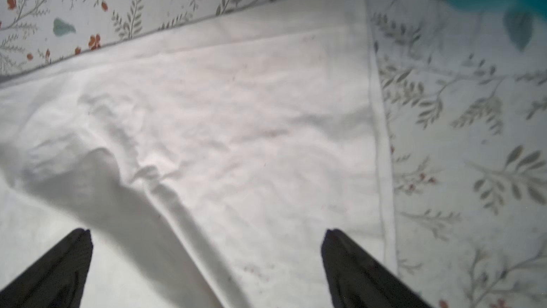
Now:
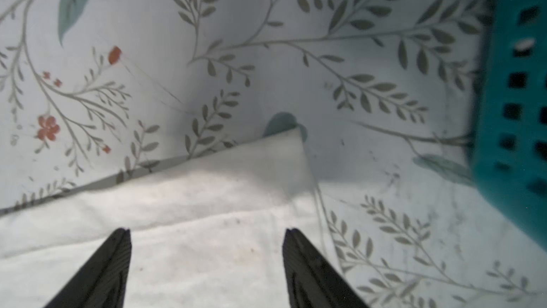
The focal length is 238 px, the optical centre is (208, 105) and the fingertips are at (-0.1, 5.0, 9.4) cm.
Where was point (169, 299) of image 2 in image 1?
[260, 86]
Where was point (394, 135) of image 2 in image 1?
out of view
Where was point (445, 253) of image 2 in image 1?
[431, 50]
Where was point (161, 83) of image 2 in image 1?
out of view
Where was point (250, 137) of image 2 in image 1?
out of view
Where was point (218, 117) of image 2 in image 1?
out of view
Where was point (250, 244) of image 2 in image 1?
[318, 53]
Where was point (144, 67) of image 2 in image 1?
out of view
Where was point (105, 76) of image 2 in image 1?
out of view
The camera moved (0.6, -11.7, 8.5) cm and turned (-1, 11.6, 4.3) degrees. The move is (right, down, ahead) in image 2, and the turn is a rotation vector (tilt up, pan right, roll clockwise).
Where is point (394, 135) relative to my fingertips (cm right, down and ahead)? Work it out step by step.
In image 1: out of view, so can't triangulate
Depth by eye ≈ 11.0 cm
Right of the camera = (x - centre x) × depth / focal length = (394 - 208) × 11.0 / 238 = 8.6 cm
Down from the camera = (y - centre y) × depth / focal length = (135 - 105) × 11.0 / 238 = 1.4 cm
Offset = (right, down, depth) - fingertips = (8.6, 1.4, 11.0) - (-0.1, 5.0, 9.4) = (8.7, -3.6, 1.6) cm
Between the fingers? no
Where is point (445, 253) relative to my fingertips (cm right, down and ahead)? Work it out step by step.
In image 1: (431, 50)
Lens distortion: small
Without the rotation = (431, 50) rotated by (1, -11.6, -4.3) degrees = (351, 41)
Parallax in y = 41 - 253 = -212 px
Pixels from centre = 41 - 105 = -64 px
Depth = (focal length × move down - pixels from centre × move ahead) / parallax = (238 × (-11.7) - (-64) × 8.5) / (-212) = (-2784.6 - (-544)) / (-212) = -2240.6 / (-212) = 10.6 cm
Right of the camera ≈ 10.6 cm
Down from the camera ≈ 6.2 cm
Offset = (right, down, depth) - fingertips = (10.6, 6.2, 10.6) - (-0.1, 5.0, 9.4) = (10.7, 1.2, 1.2) cm
Between the fingers? no
